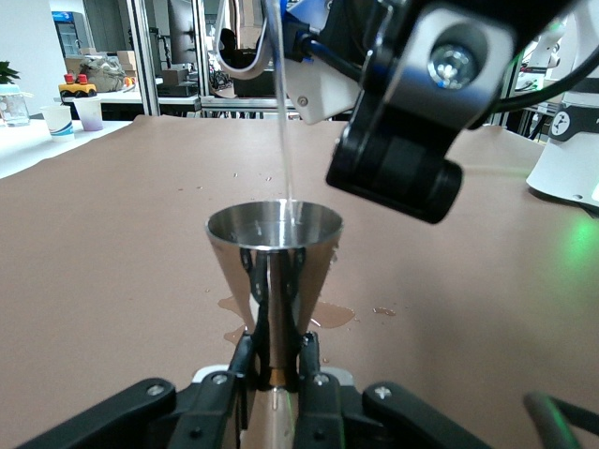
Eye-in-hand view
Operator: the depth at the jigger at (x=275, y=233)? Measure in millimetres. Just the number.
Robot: 145
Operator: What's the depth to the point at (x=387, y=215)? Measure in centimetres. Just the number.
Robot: 53.2
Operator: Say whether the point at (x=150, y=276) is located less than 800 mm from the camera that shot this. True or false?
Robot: True
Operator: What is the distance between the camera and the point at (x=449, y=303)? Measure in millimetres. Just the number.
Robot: 347
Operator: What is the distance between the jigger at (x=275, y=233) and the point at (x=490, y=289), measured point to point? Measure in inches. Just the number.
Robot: 12.2
